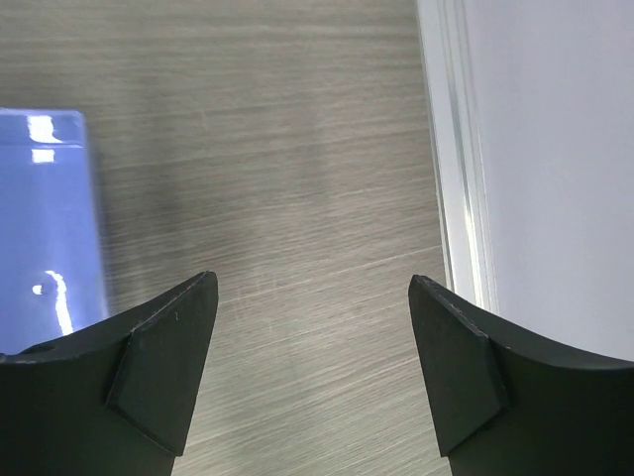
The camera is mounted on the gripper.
Prompt: Does the spot at (312,195) appear closer to the camera than the spot at (92,352) in this picture?
A. Yes
B. No
Response: B

Prompt: What is the distance between the camera and the spot at (353,22)?
A. 28.6 cm
B. 283.4 cm
C. 132.0 cm
D. 61.5 cm
Response: A

Prompt: What's the depth of the spot at (556,345) in this frame?
A. 20.1 cm
B. 8.2 cm
C. 12.9 cm
Response: B

Prompt: What is the distance between the camera and the spot at (124,402)?
A. 44.0 cm
B. 8.0 cm
C. 24.9 cm
D. 14.1 cm
Response: B

